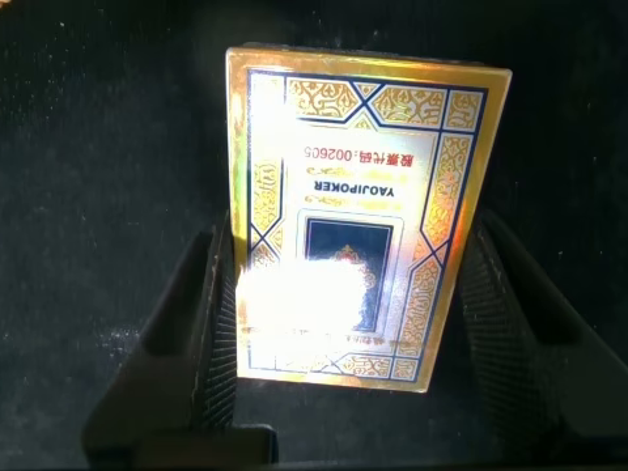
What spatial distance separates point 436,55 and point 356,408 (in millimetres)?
121

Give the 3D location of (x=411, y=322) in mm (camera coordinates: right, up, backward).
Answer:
(28, -25, -121)

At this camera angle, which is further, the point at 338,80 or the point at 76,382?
the point at 76,382

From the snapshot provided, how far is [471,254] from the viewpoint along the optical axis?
0.356ft

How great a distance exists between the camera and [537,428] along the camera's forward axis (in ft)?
0.249

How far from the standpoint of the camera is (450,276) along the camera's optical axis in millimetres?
114

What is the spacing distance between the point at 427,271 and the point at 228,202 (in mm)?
59

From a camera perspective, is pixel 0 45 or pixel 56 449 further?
pixel 56 449

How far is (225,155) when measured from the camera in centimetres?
11.5

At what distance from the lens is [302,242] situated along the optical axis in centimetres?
11.1

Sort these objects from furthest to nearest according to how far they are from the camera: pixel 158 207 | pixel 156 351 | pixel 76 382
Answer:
pixel 76 382
pixel 158 207
pixel 156 351

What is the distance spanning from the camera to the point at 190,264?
101 mm

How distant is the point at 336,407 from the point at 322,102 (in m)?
0.113

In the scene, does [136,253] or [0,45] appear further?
[136,253]

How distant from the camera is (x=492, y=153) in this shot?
112 millimetres

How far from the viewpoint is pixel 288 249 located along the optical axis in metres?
0.112

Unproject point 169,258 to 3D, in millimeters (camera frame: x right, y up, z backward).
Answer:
(-45, -7, -130)

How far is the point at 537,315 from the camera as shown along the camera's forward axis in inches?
3.40

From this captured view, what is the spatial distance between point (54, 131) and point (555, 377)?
0.130m

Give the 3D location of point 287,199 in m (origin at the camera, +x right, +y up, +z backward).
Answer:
(-0.007, 0.009, -0.105)

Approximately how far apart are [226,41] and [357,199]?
0.162 feet

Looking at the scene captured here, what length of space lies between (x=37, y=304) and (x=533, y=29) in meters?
0.166

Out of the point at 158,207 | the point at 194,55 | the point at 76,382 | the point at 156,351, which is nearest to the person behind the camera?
the point at 156,351
